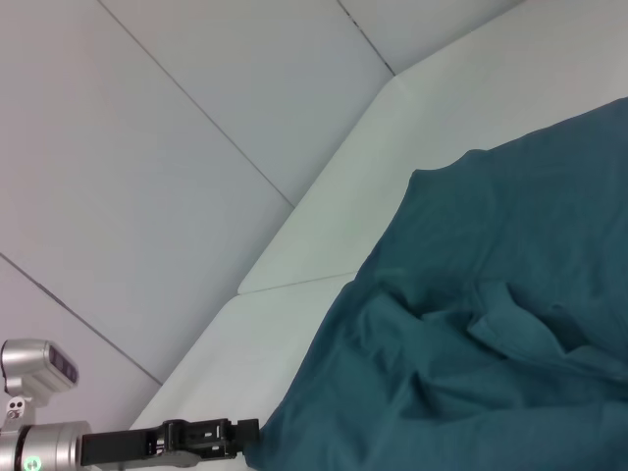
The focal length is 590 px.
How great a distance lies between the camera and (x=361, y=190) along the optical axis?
88.9 cm

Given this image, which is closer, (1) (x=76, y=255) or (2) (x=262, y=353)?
(2) (x=262, y=353)

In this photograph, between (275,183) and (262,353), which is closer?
(262,353)

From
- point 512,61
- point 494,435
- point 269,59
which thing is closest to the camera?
point 494,435

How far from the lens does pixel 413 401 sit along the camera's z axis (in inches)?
17.86

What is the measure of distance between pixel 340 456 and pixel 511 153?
354 mm

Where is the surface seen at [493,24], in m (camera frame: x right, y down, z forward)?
(0.295, -0.365, 1.020)

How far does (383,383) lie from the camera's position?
1.632ft

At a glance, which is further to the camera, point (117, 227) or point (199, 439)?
point (117, 227)

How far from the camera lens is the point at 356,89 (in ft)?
4.038

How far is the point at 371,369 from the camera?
0.523 meters

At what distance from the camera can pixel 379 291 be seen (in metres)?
0.614

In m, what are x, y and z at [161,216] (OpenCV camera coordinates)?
(-0.256, -0.036, 0.967)

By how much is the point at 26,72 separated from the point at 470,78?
65.0cm

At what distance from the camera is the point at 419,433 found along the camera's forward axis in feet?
1.392

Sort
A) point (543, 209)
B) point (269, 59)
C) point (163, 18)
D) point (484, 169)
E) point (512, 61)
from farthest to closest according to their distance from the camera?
point (269, 59), point (163, 18), point (512, 61), point (484, 169), point (543, 209)

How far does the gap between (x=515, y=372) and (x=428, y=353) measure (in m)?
0.093

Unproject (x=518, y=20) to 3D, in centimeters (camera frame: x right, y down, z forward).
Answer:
(31.1, -34.1, 93.7)

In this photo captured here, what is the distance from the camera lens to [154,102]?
0.974 m

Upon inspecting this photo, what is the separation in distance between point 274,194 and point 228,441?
62.8 centimetres

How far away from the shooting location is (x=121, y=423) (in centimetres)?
90.1

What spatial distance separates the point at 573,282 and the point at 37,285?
719 mm

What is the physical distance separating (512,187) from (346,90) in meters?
0.699
